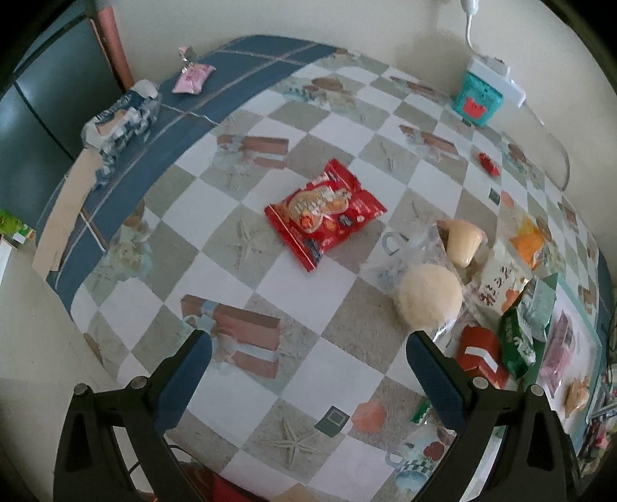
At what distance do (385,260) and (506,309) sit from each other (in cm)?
14.1

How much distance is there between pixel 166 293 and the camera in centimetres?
19.3

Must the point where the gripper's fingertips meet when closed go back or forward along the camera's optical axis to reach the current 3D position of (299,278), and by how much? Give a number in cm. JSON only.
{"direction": "forward", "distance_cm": 7.2}

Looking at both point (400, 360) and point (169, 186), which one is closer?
point (400, 360)

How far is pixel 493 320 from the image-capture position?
18.1 cm

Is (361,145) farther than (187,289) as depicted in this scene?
Yes

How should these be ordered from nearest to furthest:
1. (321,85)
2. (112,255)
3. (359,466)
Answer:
(359,466) < (112,255) < (321,85)

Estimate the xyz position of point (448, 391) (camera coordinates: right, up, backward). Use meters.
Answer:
(0.051, -0.046, -0.066)

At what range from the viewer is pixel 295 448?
6.06 inches

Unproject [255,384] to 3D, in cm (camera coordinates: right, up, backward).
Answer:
(-4.3, -9.6, -17.2)

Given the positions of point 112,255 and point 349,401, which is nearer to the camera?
point 349,401

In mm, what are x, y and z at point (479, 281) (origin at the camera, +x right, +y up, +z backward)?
(169, -16, -187)

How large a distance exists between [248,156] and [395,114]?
22.4 cm

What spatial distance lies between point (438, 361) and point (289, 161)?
23.5 centimetres

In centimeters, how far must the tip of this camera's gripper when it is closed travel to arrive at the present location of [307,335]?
6.2

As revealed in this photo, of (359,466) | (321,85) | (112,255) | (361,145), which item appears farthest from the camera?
(321,85)

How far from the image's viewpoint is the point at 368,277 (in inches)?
8.11

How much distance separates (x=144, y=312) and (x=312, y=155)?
241 millimetres

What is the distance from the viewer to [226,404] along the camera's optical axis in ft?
0.538

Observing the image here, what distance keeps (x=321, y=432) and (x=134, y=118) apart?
414mm

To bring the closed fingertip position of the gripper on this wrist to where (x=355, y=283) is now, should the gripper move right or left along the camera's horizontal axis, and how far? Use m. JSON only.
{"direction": "right", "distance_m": 0.042}

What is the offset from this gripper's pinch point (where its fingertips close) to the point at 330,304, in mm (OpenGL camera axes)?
(20, 2, -67)

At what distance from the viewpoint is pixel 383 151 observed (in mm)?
254

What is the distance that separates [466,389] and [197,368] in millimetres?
106

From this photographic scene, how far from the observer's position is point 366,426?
0.163 metres

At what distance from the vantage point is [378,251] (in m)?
0.214

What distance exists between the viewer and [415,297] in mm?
173
